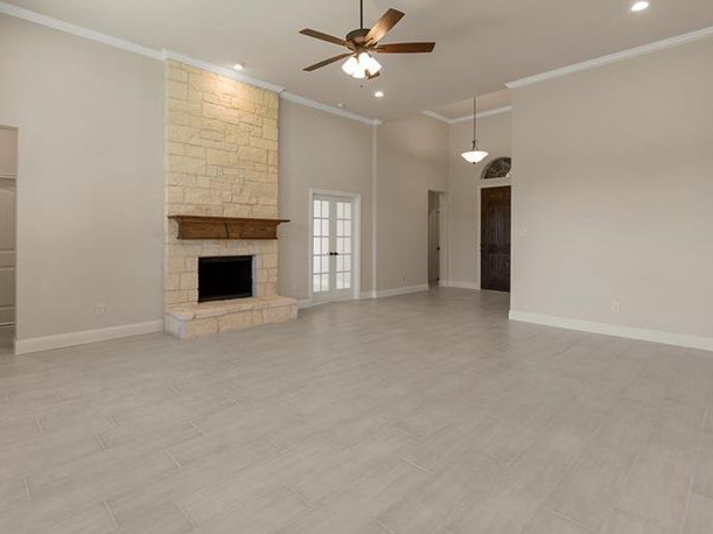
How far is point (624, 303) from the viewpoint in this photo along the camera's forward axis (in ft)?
18.1

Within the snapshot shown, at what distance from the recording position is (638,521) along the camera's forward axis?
79.2 inches

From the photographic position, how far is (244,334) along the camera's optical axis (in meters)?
5.02

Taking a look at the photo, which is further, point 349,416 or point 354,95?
point 354,95

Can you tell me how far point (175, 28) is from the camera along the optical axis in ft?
13.5

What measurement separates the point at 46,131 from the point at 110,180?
2.63 feet

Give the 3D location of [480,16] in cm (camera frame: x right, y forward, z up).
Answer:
(125, 419, 261)

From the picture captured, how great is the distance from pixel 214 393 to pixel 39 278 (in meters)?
2.54

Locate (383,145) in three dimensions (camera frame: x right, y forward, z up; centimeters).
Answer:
(49, 833, 255)

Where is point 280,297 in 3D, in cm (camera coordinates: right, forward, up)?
(-121, 615, -46)

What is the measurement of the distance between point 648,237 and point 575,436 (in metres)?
3.60

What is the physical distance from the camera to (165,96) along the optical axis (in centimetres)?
476

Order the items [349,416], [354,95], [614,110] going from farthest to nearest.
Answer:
[354,95], [614,110], [349,416]

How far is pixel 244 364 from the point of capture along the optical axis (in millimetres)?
3856

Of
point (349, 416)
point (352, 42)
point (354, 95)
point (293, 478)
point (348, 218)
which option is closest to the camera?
point (293, 478)

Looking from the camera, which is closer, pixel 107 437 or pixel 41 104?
pixel 107 437

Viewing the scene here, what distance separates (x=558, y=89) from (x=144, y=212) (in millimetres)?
5807

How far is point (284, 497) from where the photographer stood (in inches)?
77.5

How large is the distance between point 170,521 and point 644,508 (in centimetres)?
212

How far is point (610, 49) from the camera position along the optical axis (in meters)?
5.13

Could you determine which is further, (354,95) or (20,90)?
(354,95)

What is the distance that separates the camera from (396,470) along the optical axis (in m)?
2.25

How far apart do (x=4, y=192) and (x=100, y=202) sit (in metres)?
1.84
